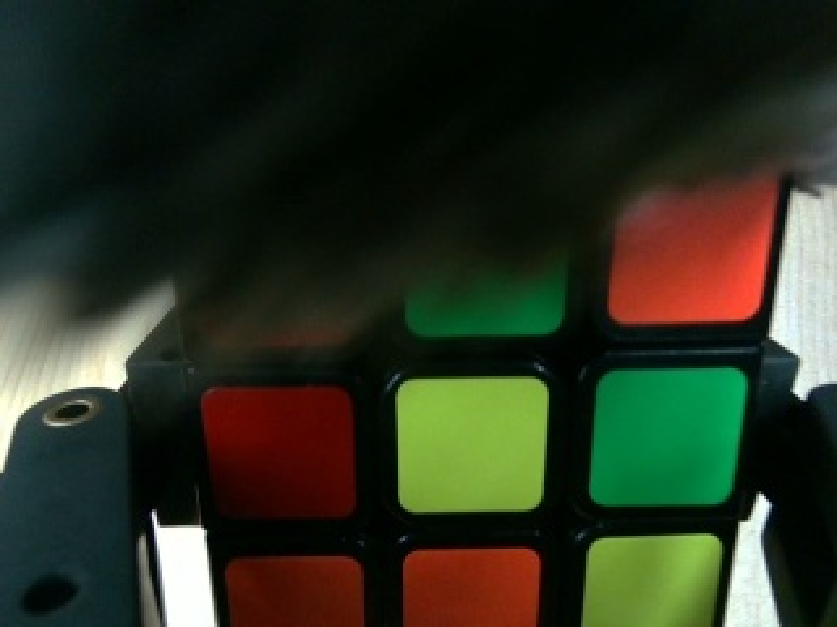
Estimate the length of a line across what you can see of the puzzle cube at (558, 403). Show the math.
Real span ≈ 6.7 cm
Opposite edges: (197, 403), (754, 403)
Apparent span = 754 - 197 = 557 px
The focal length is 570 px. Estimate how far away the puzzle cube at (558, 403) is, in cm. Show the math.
Depth = focal length · real span / apparent span = 570 · 6.7 / 557 = 6.9 cm
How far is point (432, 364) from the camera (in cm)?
6.8
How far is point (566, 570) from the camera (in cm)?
7.3
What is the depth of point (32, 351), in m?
0.208
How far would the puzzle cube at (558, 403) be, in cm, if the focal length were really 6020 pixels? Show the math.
Depth = focal length · real span / apparent span = 6020 · 6.7 / 557 = 72.4 cm
